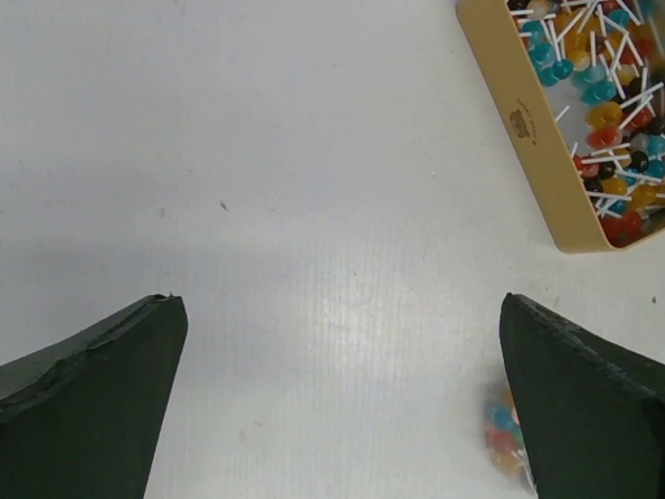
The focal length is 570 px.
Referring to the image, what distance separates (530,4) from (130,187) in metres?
0.282

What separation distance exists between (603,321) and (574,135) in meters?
0.131

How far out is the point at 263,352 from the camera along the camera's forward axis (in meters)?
0.341

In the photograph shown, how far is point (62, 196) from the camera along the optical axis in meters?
0.325

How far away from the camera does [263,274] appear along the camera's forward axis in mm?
344

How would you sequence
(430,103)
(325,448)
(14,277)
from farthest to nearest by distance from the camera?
(430,103)
(325,448)
(14,277)

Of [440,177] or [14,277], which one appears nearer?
[14,277]

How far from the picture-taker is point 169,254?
0.335 m

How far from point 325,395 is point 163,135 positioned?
0.185m

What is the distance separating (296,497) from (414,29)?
30.6 cm

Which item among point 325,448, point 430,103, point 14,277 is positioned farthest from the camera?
point 430,103

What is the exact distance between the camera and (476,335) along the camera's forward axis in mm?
367

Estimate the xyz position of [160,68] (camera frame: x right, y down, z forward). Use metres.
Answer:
(-0.104, -0.109, 0.339)

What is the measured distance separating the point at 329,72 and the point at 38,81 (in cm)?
17.2

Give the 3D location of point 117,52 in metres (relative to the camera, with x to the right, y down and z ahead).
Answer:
(-0.128, -0.117, 0.335)

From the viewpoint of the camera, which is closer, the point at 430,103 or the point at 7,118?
the point at 7,118

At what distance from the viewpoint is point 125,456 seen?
114 mm

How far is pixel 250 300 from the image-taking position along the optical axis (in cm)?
34.2

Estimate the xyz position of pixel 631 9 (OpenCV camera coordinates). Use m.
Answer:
(0.206, -0.165, 0.377)

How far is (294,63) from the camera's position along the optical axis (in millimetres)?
354

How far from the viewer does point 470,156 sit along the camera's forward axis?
37.3cm

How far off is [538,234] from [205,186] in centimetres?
22.1
